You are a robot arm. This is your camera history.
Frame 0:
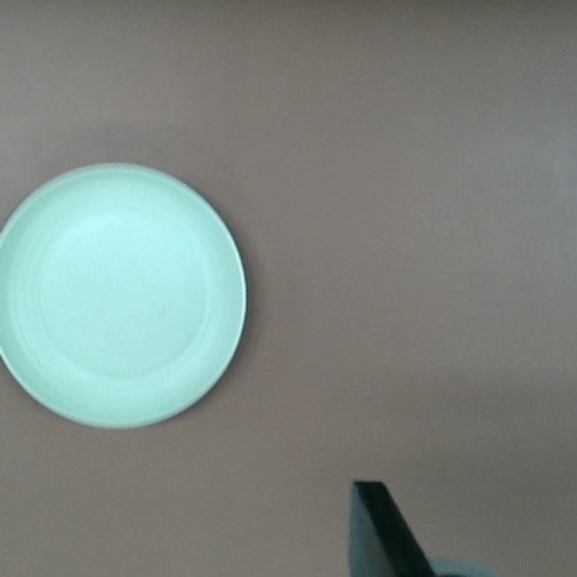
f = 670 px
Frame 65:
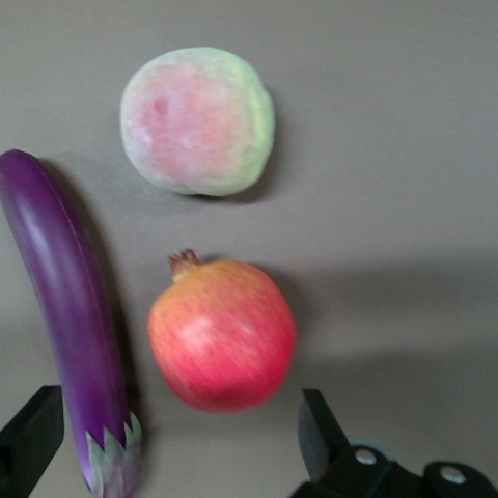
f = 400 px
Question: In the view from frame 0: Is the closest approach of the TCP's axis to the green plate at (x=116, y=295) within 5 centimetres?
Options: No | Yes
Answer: No

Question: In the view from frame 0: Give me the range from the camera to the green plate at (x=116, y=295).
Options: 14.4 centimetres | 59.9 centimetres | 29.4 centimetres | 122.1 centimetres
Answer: 59.9 centimetres

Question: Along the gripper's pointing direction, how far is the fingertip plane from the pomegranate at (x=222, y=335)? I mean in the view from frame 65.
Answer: 1.6 centimetres.

